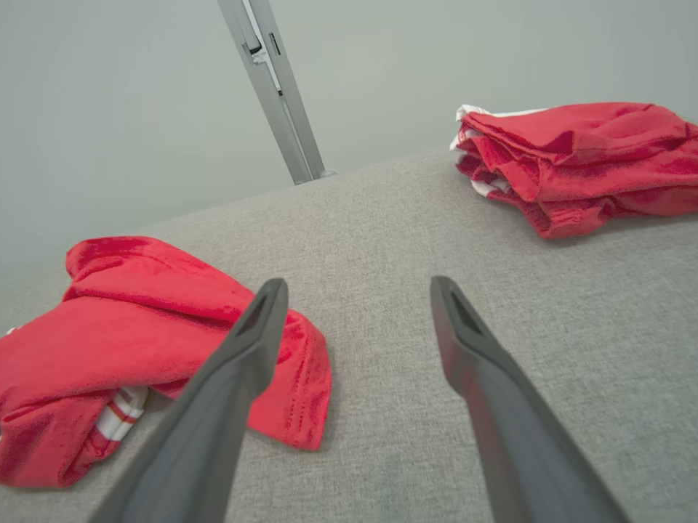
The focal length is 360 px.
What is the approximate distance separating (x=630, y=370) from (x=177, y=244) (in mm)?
372

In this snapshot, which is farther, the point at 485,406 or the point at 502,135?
the point at 502,135

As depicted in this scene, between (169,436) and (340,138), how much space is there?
631 mm

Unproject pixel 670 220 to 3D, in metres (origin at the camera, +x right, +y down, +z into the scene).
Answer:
(0.202, -0.026, 0.221)

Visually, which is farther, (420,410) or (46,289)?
(46,289)

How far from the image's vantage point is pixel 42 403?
18.0 cm

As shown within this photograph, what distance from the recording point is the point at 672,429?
14.0 cm

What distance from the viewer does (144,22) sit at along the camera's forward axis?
0.51 metres

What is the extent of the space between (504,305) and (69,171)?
805 mm

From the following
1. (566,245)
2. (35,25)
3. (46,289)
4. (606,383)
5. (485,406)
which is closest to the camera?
(485,406)

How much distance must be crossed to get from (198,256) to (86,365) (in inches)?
6.10

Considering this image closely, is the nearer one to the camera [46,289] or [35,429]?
[35,429]

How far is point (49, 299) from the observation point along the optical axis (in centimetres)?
34.7

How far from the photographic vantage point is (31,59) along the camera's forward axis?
536 millimetres

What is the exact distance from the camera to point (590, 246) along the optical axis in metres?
0.22

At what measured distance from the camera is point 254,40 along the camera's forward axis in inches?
21.25

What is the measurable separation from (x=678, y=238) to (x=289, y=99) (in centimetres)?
55.5

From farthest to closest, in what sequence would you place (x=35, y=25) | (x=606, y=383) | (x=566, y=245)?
(x=35, y=25)
(x=566, y=245)
(x=606, y=383)

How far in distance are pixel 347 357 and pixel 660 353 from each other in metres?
0.15

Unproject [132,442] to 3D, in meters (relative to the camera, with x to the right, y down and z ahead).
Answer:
(-0.122, 0.102, 0.196)

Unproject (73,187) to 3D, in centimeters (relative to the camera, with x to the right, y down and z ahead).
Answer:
(-54.6, -14.8, 68.7)

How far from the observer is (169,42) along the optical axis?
0.53 meters

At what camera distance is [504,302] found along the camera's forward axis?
0.668 ft
